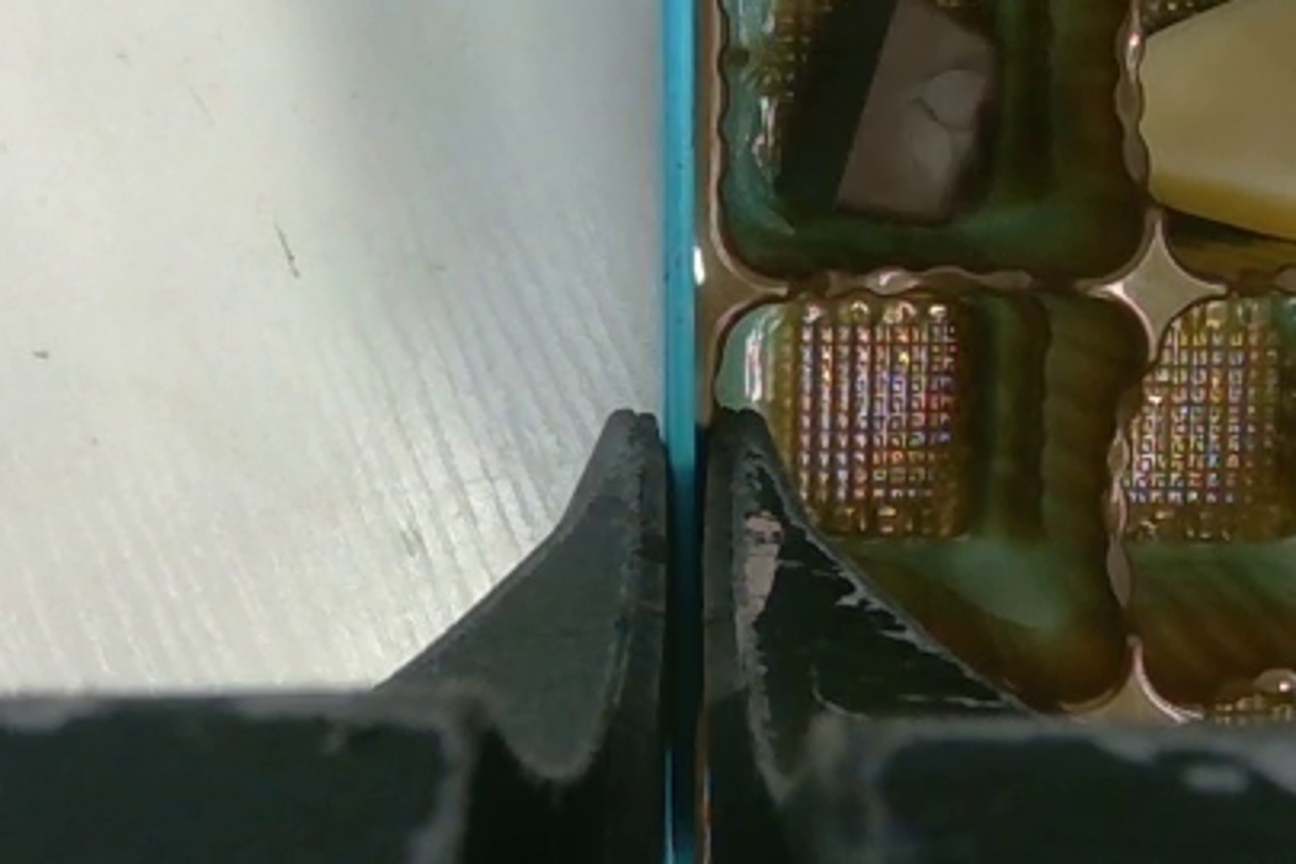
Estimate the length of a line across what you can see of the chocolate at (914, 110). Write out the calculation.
True size ≈ 2.5 cm
Endpoints: (798, 85), (982, 125)
Size in pixels = √((982 - 798)² + (125 - 85)²) = 188 px
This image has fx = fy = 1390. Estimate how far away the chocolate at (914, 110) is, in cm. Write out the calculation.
Distance from the camera = focal length × true size / size in pixels = 1390 × 2.5 / 188 = 18.5 cm
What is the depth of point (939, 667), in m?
0.08
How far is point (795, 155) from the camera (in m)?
0.18
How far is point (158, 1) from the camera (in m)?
0.19
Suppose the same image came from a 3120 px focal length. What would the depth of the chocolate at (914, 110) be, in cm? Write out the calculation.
Distance from the camera = focal length × true size / size in pixels = 3120 × 2.5 / 188 = 41.5 cm
